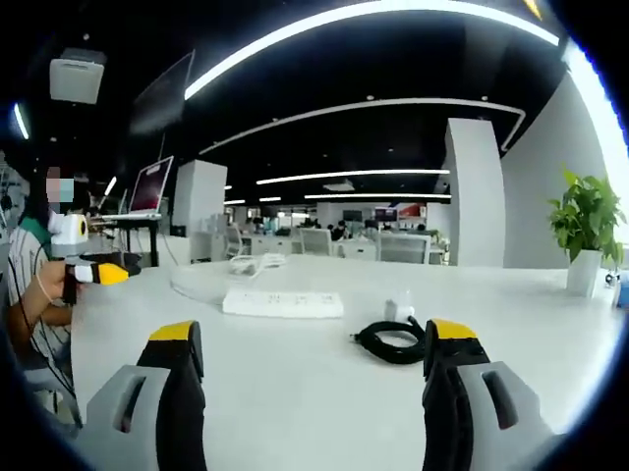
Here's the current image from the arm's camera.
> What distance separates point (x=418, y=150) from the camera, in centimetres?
Point (x=418, y=150) sits about 347.0 cm away.
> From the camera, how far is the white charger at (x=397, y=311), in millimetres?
Approximately 280 mm.
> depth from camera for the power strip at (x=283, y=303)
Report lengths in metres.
Maybe 0.330 m.
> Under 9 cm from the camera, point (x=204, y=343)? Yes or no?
no
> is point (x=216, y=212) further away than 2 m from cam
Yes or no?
yes
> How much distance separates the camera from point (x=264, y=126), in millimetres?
Close to 3080 mm.
